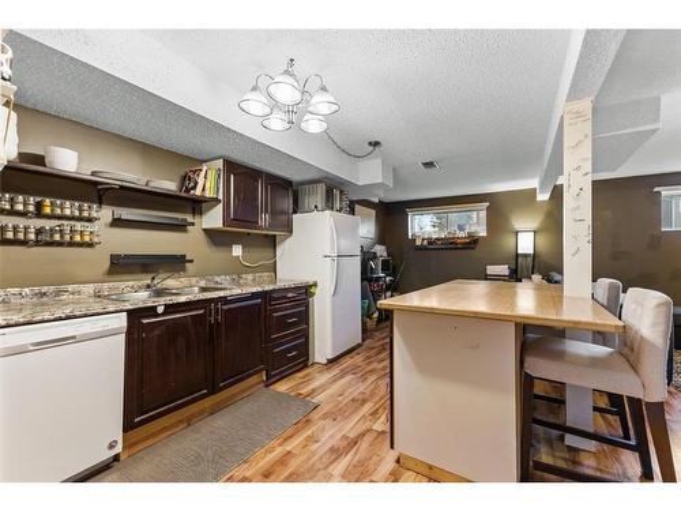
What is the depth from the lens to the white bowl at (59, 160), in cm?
175.6
